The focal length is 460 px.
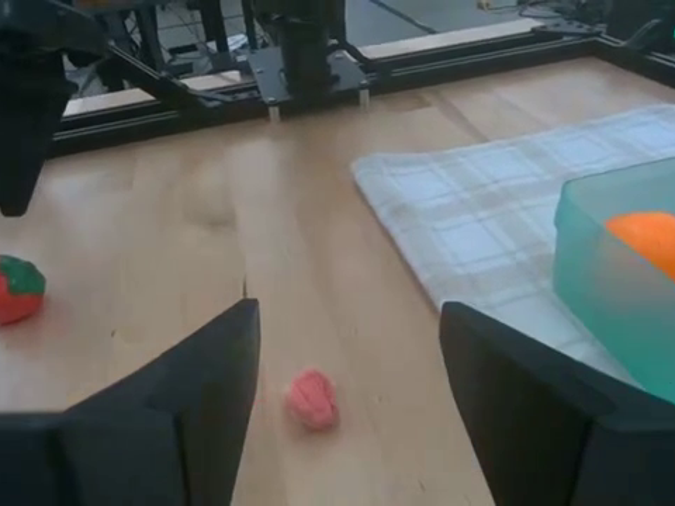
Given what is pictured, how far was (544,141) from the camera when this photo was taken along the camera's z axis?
425 mm

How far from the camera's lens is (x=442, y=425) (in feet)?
0.765

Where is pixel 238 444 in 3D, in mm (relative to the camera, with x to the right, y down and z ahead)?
(-19, 36, 85)

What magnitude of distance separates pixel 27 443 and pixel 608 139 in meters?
0.482

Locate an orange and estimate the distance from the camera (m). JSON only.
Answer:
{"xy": [658, 246], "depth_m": 0.240}

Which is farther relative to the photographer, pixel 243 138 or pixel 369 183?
pixel 243 138

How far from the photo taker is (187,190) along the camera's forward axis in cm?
41.4

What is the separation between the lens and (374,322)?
0.924 ft

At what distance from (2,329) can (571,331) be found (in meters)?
0.359

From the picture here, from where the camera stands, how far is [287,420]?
0.789ft

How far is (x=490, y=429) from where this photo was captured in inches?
3.38

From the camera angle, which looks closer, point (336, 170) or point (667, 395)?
point (667, 395)

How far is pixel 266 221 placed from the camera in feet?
1.209

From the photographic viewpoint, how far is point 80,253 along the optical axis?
352 mm

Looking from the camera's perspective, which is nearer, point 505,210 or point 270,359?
point 270,359

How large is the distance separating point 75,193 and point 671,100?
0.607 metres

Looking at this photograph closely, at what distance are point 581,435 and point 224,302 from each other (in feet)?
0.862

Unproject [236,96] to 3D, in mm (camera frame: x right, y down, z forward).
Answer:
(-117, -182, 519)
